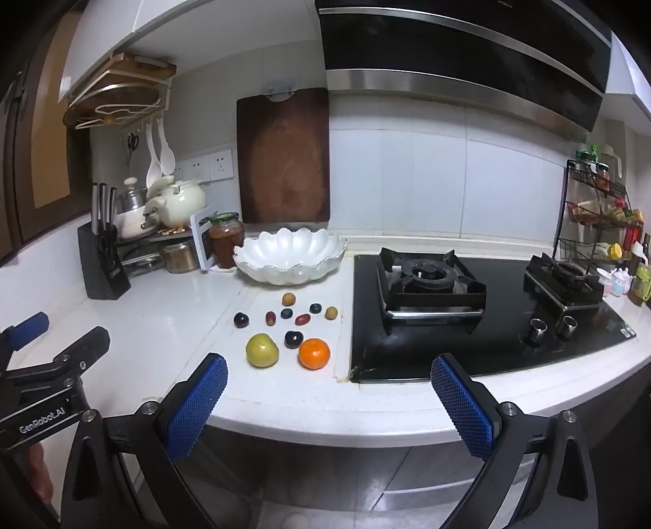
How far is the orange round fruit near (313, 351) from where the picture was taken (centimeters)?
It's roughly 33.6cm from the lens.
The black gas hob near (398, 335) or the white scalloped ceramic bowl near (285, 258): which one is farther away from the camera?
The white scalloped ceramic bowl.
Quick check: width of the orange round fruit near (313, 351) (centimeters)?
Approximately 4.4cm.
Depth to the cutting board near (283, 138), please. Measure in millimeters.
Close to 605mm.
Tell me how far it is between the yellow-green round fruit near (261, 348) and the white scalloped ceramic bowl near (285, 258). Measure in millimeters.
Approximately 397mm.
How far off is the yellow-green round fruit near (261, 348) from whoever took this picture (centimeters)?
33.1cm.
